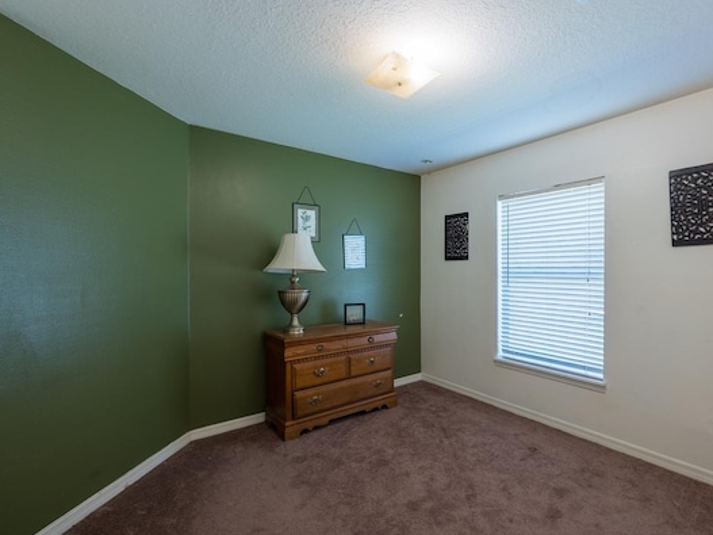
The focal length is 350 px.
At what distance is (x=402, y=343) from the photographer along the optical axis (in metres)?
3.84

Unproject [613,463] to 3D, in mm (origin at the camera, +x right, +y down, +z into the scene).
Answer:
(1667, 1270, 2147)

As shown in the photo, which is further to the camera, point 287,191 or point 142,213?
point 287,191

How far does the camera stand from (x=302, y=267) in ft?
8.91

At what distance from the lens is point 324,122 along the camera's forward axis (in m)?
2.59

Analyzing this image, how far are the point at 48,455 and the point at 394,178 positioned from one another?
3343 mm

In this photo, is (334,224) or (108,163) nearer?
(108,163)

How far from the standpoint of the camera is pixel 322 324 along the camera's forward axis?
130 inches

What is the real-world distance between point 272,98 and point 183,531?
2397 mm

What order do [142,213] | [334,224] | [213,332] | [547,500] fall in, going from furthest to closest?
[334,224] → [213,332] → [142,213] → [547,500]

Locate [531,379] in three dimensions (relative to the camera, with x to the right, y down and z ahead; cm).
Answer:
(148, 95, 286)

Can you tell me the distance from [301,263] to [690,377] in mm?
2658

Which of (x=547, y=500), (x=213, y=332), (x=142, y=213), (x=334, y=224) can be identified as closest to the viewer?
(x=547, y=500)

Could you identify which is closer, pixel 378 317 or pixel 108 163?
pixel 108 163

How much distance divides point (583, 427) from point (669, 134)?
209 cm

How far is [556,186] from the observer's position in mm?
2678

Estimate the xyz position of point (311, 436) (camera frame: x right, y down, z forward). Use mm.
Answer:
(-326, 1269, 2648)

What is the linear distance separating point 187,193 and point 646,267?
128 inches

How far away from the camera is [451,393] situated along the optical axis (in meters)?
3.50

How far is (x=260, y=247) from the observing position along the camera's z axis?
2989 millimetres

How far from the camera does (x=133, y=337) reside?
2223mm

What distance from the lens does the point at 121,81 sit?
83.6 inches

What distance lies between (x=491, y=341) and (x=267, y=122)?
265cm
